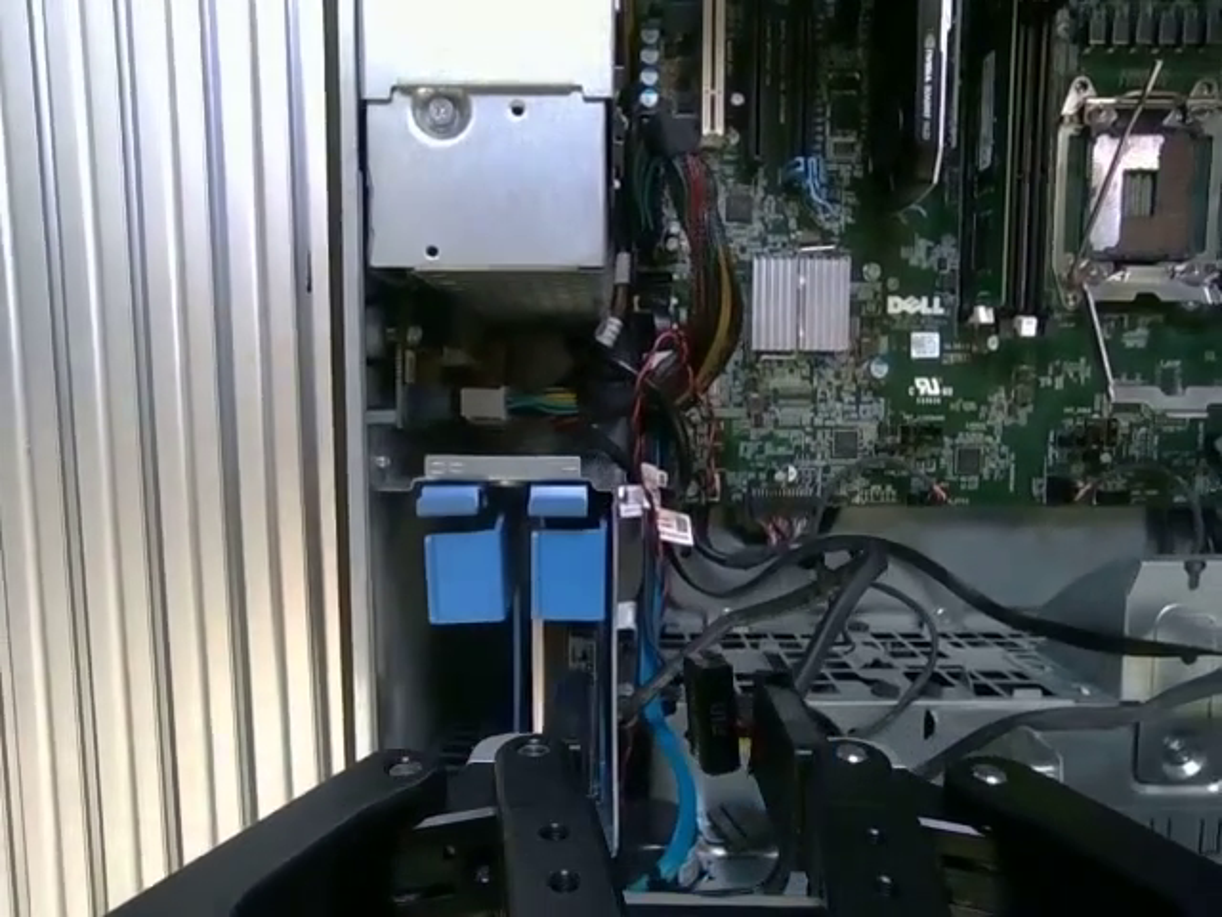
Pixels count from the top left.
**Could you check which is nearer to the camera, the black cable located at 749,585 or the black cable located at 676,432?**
The black cable located at 676,432, by the look of it.

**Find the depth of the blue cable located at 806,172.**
Maybe 32.7 centimetres.

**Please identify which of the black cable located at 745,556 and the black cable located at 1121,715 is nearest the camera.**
The black cable located at 1121,715 is the nearer one.

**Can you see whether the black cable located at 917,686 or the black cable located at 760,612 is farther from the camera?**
That's the black cable located at 760,612.

